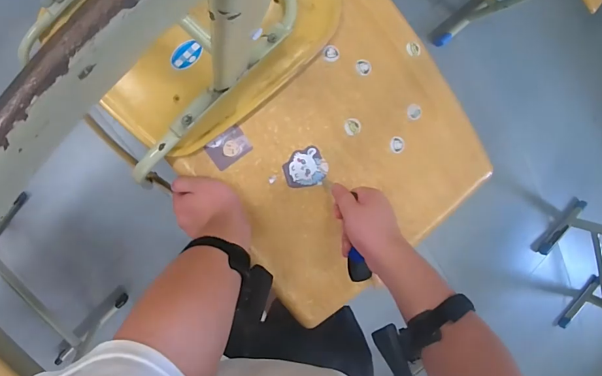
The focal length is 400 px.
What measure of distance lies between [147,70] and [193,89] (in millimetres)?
71

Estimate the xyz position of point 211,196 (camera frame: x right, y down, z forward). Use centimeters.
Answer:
(-11.1, 1.1, 49.0)

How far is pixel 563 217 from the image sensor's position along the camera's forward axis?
71.59 inches

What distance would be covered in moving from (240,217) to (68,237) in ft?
2.835

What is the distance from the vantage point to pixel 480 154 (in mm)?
623

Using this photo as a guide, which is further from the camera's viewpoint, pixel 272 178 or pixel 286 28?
pixel 272 178

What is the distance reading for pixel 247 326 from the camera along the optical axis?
0.446 m

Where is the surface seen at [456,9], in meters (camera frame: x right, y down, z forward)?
(0.643, -0.714, 1.419)

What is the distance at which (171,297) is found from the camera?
0.298 meters

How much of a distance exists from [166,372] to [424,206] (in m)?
0.468

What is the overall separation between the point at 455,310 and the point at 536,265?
1.789m

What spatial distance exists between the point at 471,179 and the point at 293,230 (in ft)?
1.004

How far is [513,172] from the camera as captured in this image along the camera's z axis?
1698 millimetres

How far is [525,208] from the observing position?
175.1cm

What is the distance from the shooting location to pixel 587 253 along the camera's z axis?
1876mm

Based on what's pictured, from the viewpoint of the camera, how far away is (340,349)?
0.625 meters

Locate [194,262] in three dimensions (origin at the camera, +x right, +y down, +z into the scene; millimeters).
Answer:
(-96, 67, 350)

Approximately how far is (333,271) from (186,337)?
335 mm

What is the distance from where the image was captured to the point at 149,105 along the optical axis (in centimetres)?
49.2
